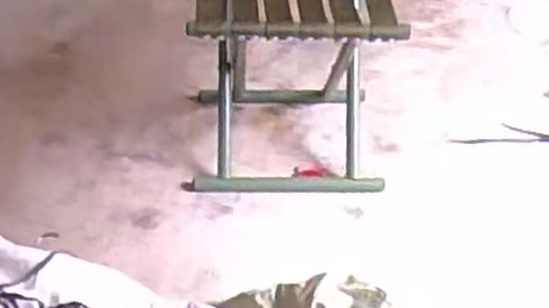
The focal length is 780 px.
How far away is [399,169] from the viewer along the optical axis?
1340 millimetres

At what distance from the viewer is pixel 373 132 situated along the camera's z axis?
56.21 inches

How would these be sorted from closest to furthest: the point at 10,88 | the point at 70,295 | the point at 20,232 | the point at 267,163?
the point at 70,295
the point at 20,232
the point at 267,163
the point at 10,88

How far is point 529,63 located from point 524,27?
0.125m

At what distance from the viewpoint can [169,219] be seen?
1223 mm

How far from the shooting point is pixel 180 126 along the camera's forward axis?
1482 millimetres

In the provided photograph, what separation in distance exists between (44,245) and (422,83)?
2.655ft

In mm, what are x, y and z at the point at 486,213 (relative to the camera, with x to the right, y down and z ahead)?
(326, 92, 1215)

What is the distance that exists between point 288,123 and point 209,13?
0.388 meters

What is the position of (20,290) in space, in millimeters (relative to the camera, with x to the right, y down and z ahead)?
(-343, 185, 1044)

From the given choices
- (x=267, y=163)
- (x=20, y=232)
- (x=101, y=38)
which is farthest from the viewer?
(x=101, y=38)

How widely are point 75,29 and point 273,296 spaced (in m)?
1.039

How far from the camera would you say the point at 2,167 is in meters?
1.362

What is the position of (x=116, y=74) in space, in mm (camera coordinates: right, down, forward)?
(-340, -171, 1668)

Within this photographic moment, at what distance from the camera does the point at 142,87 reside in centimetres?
163.5

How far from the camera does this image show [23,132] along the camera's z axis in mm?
1460

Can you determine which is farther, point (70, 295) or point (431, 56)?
point (431, 56)

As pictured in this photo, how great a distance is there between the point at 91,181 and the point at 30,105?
312mm

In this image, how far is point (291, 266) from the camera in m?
1.137

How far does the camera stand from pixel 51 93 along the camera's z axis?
1.537m

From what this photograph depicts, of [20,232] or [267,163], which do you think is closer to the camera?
[20,232]

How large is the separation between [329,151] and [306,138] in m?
0.062

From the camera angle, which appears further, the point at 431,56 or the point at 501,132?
the point at 431,56
